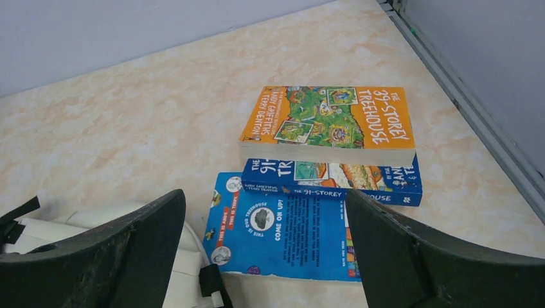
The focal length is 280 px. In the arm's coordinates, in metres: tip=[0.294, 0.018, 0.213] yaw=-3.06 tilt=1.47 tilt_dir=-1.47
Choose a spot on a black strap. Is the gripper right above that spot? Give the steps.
Black strap: pixel (211, 282)
Going straight down, the gripper lands at: (301, 268)
Gap right in the image ≈ -0.088 m
Gap up in the image ≈ -0.016 m
Image right, in the arm's axes = (cos(yaw), sin(yaw)) = (cos(-3.06), sin(-3.06)) = (-0.997, -0.082)
Image up, in the arm's axes = (-sin(yaw), cos(yaw)) = (0.082, -0.997)
Move = gap right · image right + gap up · image up = -0.088 · (-0.997, -0.082) + (-0.016) · (0.082, -0.997) = (0.086, 0.023) m
Goal = tip + move = (0.294, 0.018) + (0.086, 0.023) = (0.380, 0.041) m
Length of the move = √(0.086² + 0.023²) = 0.089 m
Lined up (within 0.02 m)? 0.089 ≥ 0.02, so no
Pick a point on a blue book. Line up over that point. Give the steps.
Blue book: pixel (321, 179)
Going straight down, the gripper lands at: (301, 268)
Gap right in the image ≈ 0.030 m
Gap up in the image ≈ 0.086 m
Image right, in the arm's axes = (cos(yaw), sin(yaw)) = (cos(-3.06), sin(-3.06)) = (-0.997, -0.082)
Image up, in the arm's axes = (-sin(yaw), cos(yaw)) = (0.082, -0.997)
Move = gap right · image right + gap up · image up = 0.030 · (-0.997, -0.082) + 0.086 · (0.082, -0.997) = (-0.023, -0.088) m
Goal = tip + move = (0.294, 0.018) + (-0.023, -0.088) = (0.271, -0.070) m
Length of the move = √((-0.023)² + (-0.088)²) = 0.091 m
Lined up to begin with (within 0.02 m)? 0.091 ≥ 0.02, so no
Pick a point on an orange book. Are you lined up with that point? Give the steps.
Orange book: pixel (330, 118)
Going straight down, the gripper lands at: (301, 268)
Gap right in the image ≈ 0.049 m
Gap up in the image ≈ 0.170 m
Image right, in the arm's axes = (cos(yaw), sin(yaw)) = (cos(-3.06), sin(-3.06)) = (-0.997, -0.082)
Image up, in the arm's axes = (-sin(yaw), cos(yaw)) = (0.082, -0.997)
Move = gap right · image right + gap up · image up = 0.049 · (-0.997, -0.082) + 0.170 · (0.082, -0.997) = (-0.035, -0.174) m
Goal = tip + move = (0.294, 0.018) + (-0.035, -0.174) = (0.259, -0.156) m
Length of the move = √((-0.035)² + (-0.174)²) = 0.177 m
Lined up (within 0.02 m)? 0.177 ≥ 0.02, so no
